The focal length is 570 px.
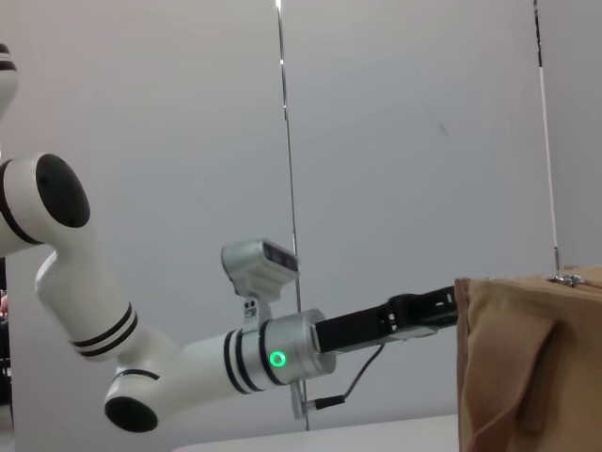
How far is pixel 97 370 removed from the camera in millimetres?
814

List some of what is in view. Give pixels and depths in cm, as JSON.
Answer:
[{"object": "grey panelled wall", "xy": [404, 141], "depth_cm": 86.7}]

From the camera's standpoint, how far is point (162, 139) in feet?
2.733

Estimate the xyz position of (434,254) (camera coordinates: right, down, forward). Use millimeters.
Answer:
(194, 42, 874)

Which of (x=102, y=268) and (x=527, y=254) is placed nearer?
(x=102, y=268)

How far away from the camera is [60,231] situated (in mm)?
461

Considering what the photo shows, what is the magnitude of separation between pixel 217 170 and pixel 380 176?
0.245 m

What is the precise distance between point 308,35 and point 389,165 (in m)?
0.228

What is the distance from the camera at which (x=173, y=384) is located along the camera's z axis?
1.738ft

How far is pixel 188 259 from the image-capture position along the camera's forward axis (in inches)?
32.94

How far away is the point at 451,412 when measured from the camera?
87.6 centimetres

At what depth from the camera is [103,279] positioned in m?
0.506

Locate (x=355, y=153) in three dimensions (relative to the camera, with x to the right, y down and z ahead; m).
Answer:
(0.072, -0.112, 0.860)

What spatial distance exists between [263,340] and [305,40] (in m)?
0.504

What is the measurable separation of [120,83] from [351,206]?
38.1 cm

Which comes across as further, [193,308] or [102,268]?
[193,308]

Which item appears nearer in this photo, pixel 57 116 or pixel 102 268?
pixel 102 268

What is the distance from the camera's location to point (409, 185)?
869 millimetres
